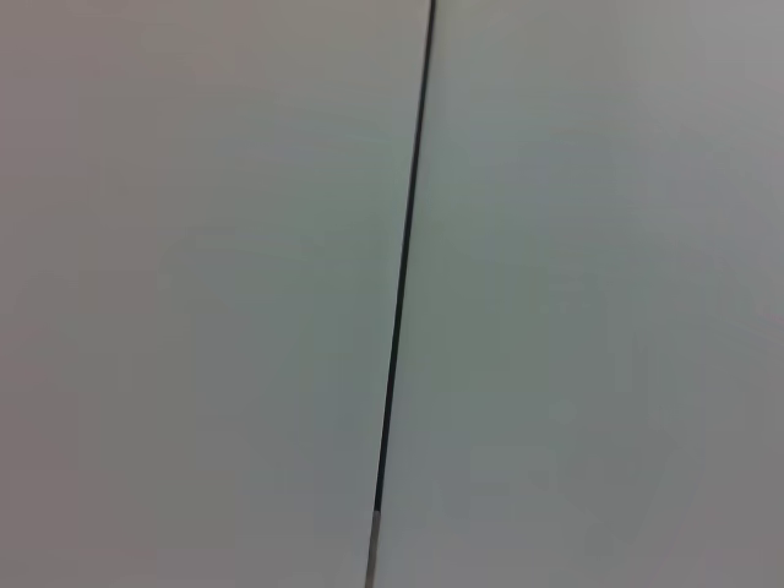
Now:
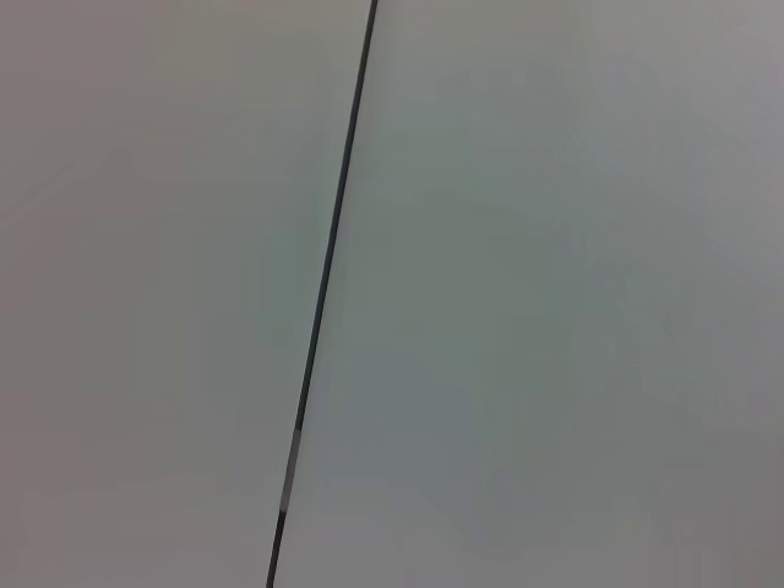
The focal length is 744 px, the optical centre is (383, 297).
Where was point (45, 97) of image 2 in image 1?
[110, 192]
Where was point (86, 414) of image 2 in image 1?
[166, 512]
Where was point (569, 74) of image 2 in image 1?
[626, 131]
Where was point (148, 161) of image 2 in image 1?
[214, 248]
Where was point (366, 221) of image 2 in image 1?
[433, 293]
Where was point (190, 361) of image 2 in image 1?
[267, 450]
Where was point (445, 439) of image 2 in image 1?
[530, 514]
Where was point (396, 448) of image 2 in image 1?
[481, 528]
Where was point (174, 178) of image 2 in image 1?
[240, 264]
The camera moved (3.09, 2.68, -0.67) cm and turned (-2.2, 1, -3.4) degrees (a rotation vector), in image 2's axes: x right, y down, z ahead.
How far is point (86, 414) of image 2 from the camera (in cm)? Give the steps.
Same point in image 1: (166, 512)
Lens distortion: small
With the camera's turn undone = (166, 512) rotated by (2.2, -1, 3.4) degrees = (143, 469)
Shift in x = 143 − 86 = 57 px
Pixels from centre = 143 − 383 = -240 px
Depth = (focal length × move right − pixels from centre × move ahead) / shift = (744 × 3.09 − (-240) × (-0.67)) / 57 = (2298.96 − 160.8) / 57 = 2138.16 / 57 = 37.5 cm
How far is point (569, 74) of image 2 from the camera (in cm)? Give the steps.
Same point in image 1: (626, 131)
Lens distortion: small
With the camera's turn undone = (626, 131) rotated by (2.2, -1, 3.4) degrees = (624, 116)
Shift in x = 624 − 569 = 55 px
Pixels from centre = 624 − 383 = 241 px
Depth = (focal length × move right − pixels from centre × move ahead) / shift = (744 × 3.09 − 241 × (-0.67)) / 55 = (2298.96 − (-161.47)) / 55 = 2460.43 / 55 = 44.7 cm
